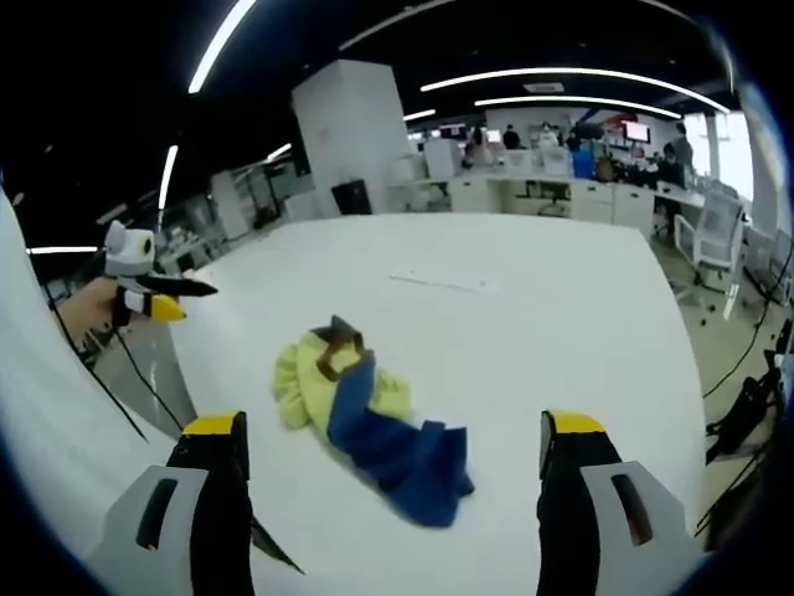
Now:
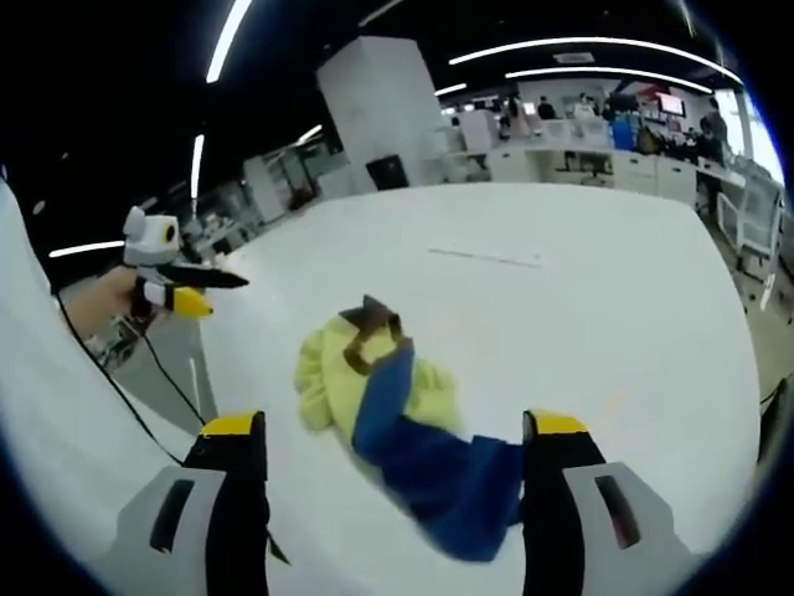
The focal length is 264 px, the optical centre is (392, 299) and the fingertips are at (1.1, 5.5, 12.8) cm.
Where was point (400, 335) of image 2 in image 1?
[362, 349]
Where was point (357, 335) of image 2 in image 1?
[327, 349]
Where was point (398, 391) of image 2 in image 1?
[363, 392]
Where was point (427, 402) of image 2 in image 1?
[386, 399]
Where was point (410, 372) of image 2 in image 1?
[372, 377]
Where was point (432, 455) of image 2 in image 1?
[392, 440]
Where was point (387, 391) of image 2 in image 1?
[354, 393]
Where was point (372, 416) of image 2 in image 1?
[344, 411]
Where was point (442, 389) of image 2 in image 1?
[398, 390]
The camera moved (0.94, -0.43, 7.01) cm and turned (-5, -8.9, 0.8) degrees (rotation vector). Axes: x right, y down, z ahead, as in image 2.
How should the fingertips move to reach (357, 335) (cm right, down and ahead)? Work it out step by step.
Same point in image 1: (327, 349)
Lens distortion: too large to triangulate
Depth by eye ≈ 36.6 cm
Right of the camera = (x − centre x) × depth / focal length = (357 − 392) × 36.6 / 264 = -4.9 cm
Down from the camera = (y − centre y) × depth / focal length = (335 − 299) × 36.6 / 264 = 5.0 cm
Offset = (right, down, depth) − fingertips = (-4.9, 5.0, 36.6) − (1.1, 5.5, 12.8) = (-6.0, -0.5, 23.8) cm
Would closing now pinch that exact spot? no
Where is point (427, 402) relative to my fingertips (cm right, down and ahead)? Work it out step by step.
Same point in image 1: (386, 399)
Lens distortion: small
Without the rotation = (386, 399) rotated by (5, 8.9, -0.8) degrees = (428, 374)
Shift in y = 374 − 402 = -28 px
Pixels from centre = 374 − 299 = 75 px
Depth = (focal length × move down − pixels from centre × move ahead) / shift = (264 × (-0.43) − 75 × 7.01) / (-28) = (-113.52 − 525.75) / (-28) = -639.27 / (-28) = 22.8 cm
Right of the camera ≈ 3.2 cm
Down from the camera ≈ 9.6 cm
Offset = (right, down, depth) − fingertips = (3.2, 9.6, 22.8) − (1.1, 5.5, 12.8) = (2.1, 4.1, 10.0) cm
Would closing now pinch that exact spot? no
